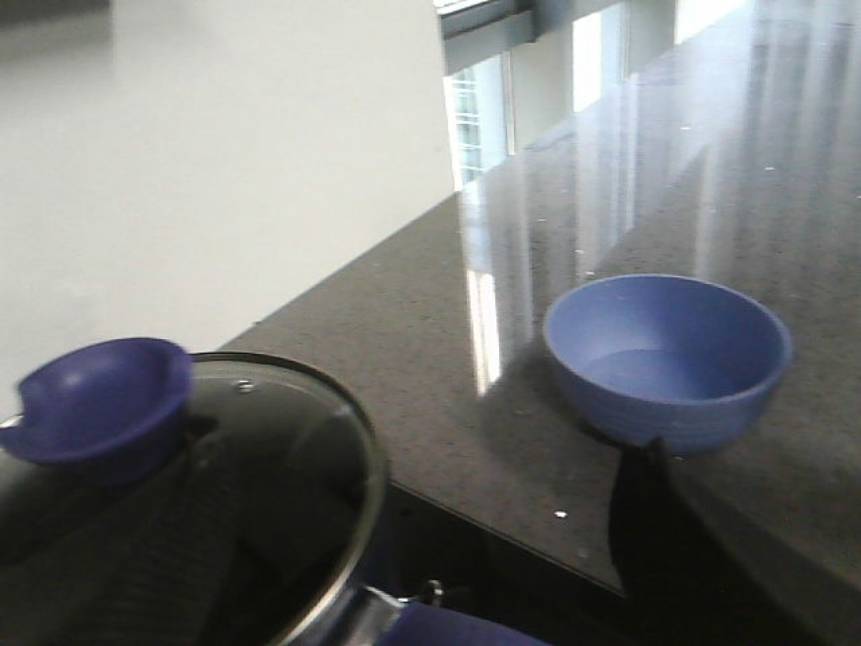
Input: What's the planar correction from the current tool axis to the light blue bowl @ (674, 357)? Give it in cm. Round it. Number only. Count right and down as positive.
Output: [18, 14]
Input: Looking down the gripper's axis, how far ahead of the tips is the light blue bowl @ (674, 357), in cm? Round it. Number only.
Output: 34
